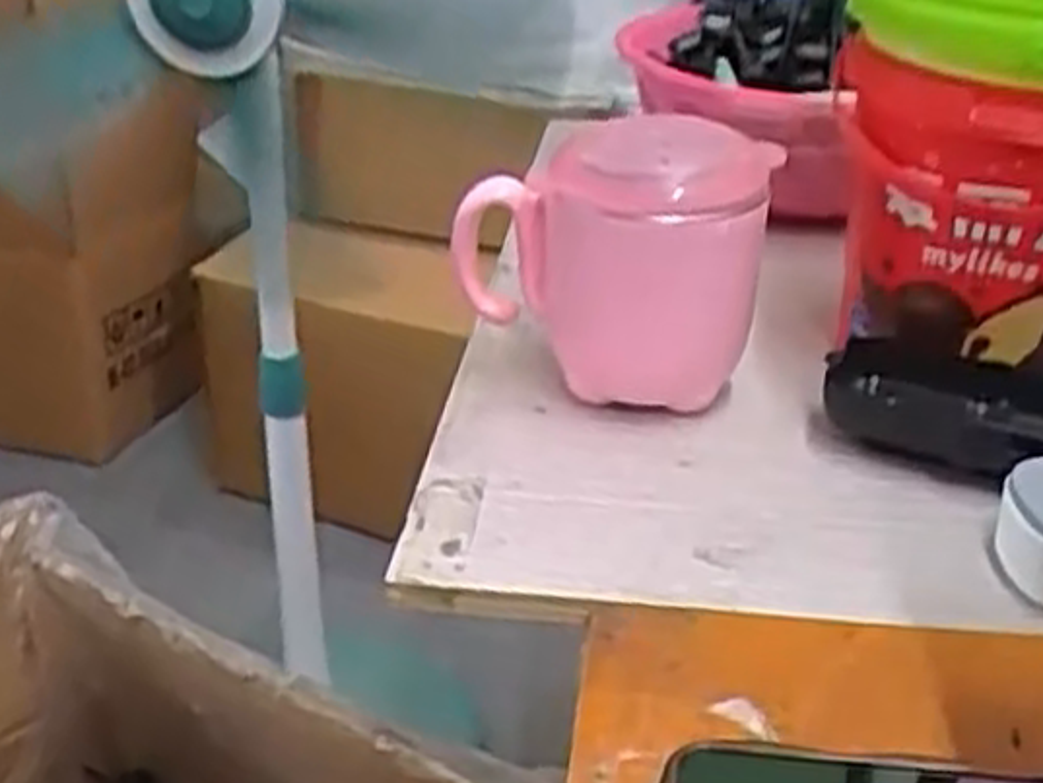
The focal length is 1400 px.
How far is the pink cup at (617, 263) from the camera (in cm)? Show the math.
Endpoints: (450, 248), (763, 248)
Physical size ≈ 11.7 cm
Size in pixels = 763 - 450 = 313 px
Depth = focal length * physical size / size in pixels = 1400 * 11.7 / 313 = 52.3 cm
